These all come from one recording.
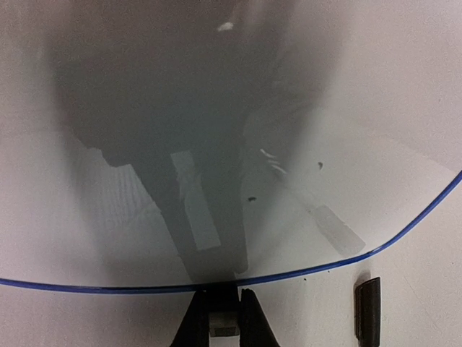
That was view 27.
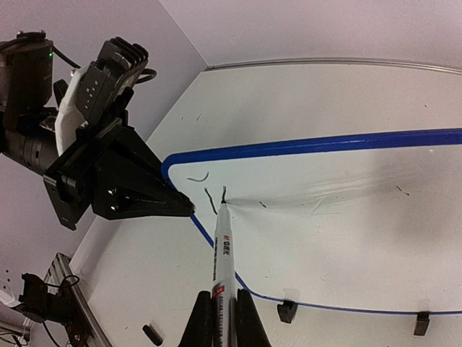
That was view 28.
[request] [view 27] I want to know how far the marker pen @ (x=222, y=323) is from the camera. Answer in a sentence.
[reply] The marker pen @ (x=222, y=323) is at a depth of 3.5 in.
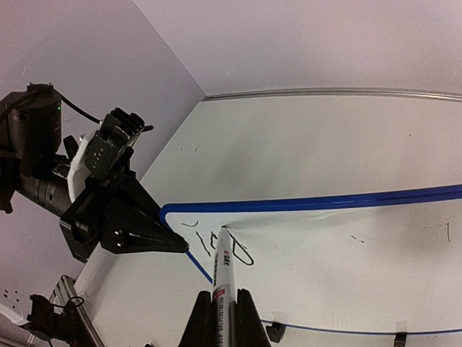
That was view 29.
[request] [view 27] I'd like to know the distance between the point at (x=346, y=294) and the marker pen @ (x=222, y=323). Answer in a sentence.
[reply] The Euclidean distance from the point at (x=346, y=294) to the marker pen @ (x=222, y=323) measures 3.0 in.
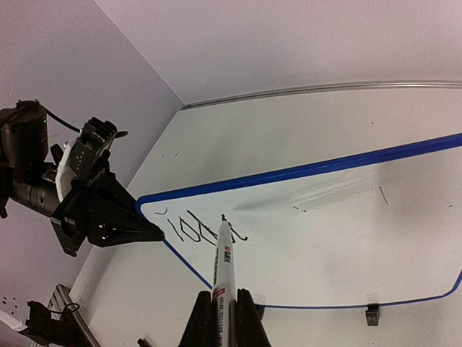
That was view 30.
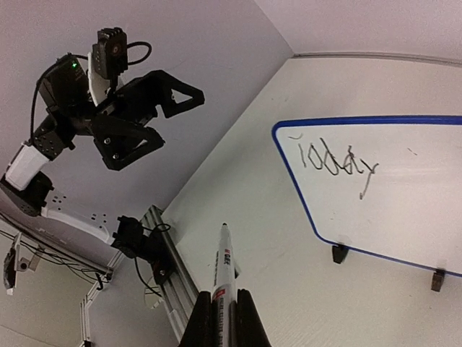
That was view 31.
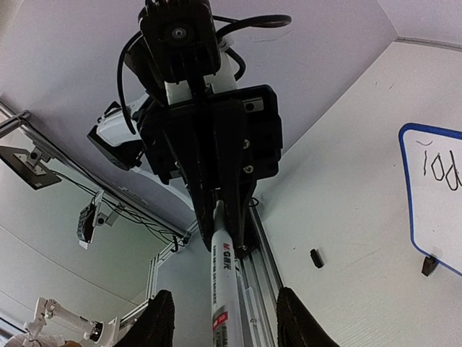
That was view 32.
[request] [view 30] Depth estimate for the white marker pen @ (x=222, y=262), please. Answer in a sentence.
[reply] Looking through the camera, the white marker pen @ (x=222, y=262) is about 4.8 in away.
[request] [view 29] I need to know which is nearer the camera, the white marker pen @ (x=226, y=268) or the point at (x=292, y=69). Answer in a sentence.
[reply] Looking at the white marker pen @ (x=226, y=268) and the point at (x=292, y=69), the camera sits closer to the white marker pen @ (x=226, y=268).
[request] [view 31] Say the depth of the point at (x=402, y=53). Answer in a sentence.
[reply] The estimated depth of the point at (x=402, y=53) from the camera is 18.4 in.
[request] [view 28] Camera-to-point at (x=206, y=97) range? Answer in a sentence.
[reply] The z-distance from the camera to the point at (x=206, y=97) is 25.4 in.
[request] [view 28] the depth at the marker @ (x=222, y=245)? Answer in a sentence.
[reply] The depth at the marker @ (x=222, y=245) is 4.7 in.
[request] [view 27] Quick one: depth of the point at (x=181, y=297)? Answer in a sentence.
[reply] Measured from the camera, the point at (x=181, y=297) is 4.1 in away.
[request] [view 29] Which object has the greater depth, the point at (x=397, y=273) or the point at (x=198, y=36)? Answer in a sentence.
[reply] Of the point at (x=397, y=273) and the point at (x=198, y=36), the one farther from the camera is the point at (x=198, y=36).
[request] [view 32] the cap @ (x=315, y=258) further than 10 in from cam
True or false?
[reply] true
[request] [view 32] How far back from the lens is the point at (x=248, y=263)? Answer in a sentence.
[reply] In camera coordinates, the point at (x=248, y=263) has a depth of 23.0 in.
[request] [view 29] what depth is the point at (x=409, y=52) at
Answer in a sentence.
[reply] In camera coordinates, the point at (x=409, y=52) has a depth of 13.6 in.
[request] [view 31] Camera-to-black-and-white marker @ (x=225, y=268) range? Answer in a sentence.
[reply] As far as I can tell, the black-and-white marker @ (x=225, y=268) is 4.6 in from the camera.
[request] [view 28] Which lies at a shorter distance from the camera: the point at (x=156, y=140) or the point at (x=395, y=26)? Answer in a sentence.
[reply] Weighing the point at (x=156, y=140) against the point at (x=395, y=26) for camera distance, the nearer is the point at (x=395, y=26).
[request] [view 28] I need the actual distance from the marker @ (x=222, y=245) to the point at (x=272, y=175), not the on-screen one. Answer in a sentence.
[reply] The actual distance between the marker @ (x=222, y=245) and the point at (x=272, y=175) is close to 1.9 in.
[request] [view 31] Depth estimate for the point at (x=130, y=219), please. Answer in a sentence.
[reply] The camera sees the point at (x=130, y=219) at a depth of 24.1 in.
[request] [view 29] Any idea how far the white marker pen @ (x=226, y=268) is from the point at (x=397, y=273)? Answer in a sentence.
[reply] Going straight from the white marker pen @ (x=226, y=268) to the point at (x=397, y=273) covers 5.0 in.
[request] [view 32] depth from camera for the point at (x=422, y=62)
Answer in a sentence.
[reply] The point at (x=422, y=62) appears at a camera distance of 18.7 in.
